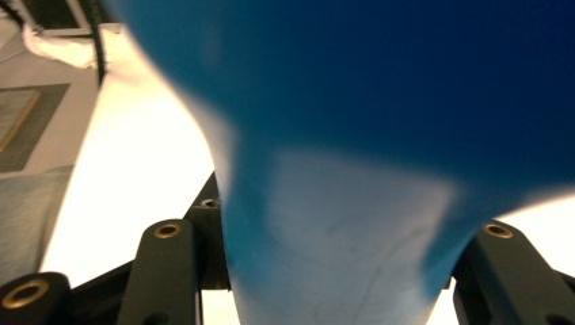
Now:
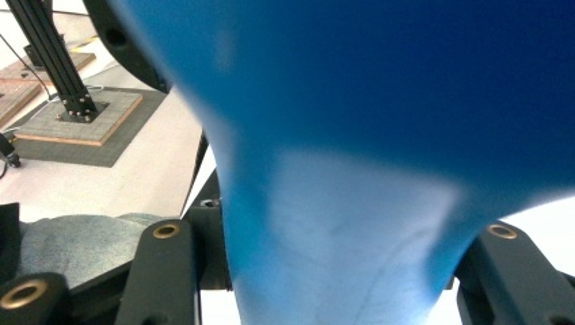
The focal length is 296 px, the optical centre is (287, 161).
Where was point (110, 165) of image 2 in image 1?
[20, 169]
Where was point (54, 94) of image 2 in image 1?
out of view
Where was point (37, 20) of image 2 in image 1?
out of view
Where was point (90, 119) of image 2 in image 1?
out of view
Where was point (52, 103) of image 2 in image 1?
out of view
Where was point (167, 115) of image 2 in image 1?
[74, 107]
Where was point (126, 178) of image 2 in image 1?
hidden
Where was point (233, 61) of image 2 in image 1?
moved
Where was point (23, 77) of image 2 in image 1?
out of view
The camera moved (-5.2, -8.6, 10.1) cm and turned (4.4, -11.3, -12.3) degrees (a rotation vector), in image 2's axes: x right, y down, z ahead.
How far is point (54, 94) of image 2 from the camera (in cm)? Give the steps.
Match in image 1: out of view, so can't triangulate
Depth ~ 147.8 cm
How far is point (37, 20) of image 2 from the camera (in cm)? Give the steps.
Match in image 1: out of view, so can't triangulate
Depth ~ 111.6 cm
